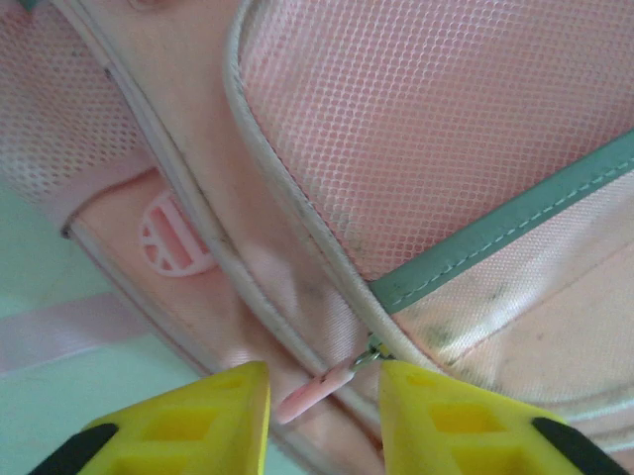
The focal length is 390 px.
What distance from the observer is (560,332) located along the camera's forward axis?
10.2cm

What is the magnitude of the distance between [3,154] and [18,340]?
10.2cm

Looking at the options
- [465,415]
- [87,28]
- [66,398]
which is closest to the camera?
[465,415]

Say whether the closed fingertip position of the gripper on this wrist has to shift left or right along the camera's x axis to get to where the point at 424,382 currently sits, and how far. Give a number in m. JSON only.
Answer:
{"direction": "right", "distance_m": 0.020}

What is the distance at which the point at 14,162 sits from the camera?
132 millimetres

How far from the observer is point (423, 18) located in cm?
10.3

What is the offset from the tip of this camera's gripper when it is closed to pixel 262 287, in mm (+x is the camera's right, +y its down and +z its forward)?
(-19, -19, 27)

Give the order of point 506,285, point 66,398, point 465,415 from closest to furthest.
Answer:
point 465,415 → point 506,285 → point 66,398

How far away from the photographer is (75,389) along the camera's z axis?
7.28 inches

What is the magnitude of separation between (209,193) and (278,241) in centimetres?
2.5

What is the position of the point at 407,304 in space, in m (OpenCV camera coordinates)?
(0.022, 0.017, 0.096)

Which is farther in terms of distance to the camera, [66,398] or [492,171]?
[66,398]

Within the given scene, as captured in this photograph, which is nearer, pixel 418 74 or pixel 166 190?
pixel 418 74

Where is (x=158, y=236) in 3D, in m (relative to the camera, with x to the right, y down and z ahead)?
(-0.058, 0.000, 0.142)

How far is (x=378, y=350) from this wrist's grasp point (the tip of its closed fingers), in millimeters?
22

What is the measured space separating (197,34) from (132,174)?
0.183 ft

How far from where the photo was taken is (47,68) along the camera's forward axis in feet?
0.454

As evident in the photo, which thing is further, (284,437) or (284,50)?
(284,437)

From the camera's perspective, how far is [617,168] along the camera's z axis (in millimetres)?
101

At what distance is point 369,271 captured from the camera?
3.86 inches

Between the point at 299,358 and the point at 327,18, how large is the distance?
3.90 inches

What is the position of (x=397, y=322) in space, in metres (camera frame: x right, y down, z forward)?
(0.020, 0.022, 0.097)

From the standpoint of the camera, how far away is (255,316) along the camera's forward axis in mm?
134

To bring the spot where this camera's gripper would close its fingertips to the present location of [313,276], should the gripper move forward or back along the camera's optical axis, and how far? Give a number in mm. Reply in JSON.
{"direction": "forward", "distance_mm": 23}

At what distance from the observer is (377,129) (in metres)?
0.101
